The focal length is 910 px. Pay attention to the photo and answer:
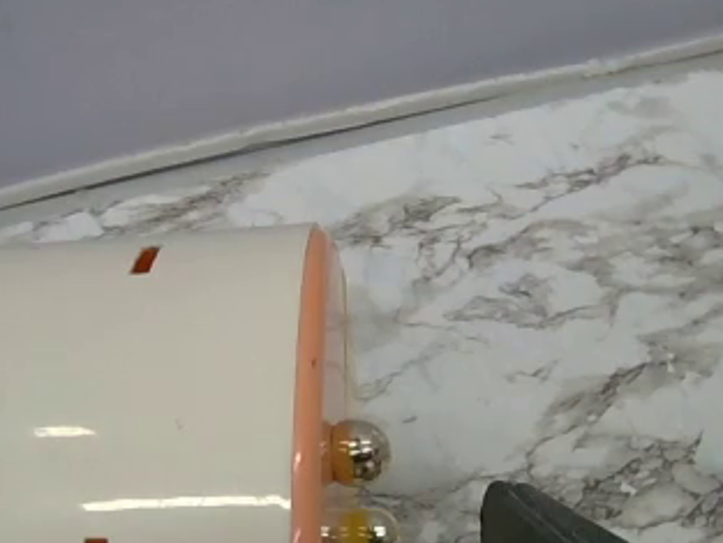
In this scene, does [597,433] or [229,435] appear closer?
[229,435]

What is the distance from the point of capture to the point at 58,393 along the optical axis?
0.263 metres

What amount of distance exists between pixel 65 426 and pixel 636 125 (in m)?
0.536

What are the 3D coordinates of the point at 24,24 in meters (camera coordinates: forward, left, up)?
(0.592, 0.220, 0.160)

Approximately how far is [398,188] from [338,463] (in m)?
0.390

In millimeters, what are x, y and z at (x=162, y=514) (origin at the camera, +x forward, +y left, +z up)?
(243, 55, -68)

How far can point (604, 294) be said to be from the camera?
1.956ft

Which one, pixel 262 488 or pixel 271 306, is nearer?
pixel 262 488

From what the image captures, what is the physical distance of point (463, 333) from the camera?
0.581 meters

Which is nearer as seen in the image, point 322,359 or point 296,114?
point 322,359

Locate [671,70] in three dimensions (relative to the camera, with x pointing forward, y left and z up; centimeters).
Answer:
(72.5, -22.7, 14.6)

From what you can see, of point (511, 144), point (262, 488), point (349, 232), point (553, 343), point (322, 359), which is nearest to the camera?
point (262, 488)

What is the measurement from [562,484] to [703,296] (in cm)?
16.3

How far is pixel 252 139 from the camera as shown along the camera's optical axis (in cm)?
69.5

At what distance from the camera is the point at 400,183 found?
2.174 feet

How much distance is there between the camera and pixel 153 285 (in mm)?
296

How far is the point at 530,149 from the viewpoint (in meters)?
0.679

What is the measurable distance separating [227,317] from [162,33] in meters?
0.398

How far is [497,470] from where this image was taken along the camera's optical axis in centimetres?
52.0

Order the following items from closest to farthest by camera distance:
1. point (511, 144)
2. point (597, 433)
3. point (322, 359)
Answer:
point (322, 359) → point (597, 433) → point (511, 144)

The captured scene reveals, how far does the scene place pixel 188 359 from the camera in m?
0.270

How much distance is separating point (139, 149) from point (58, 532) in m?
0.485

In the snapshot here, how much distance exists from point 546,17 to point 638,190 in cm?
15.1
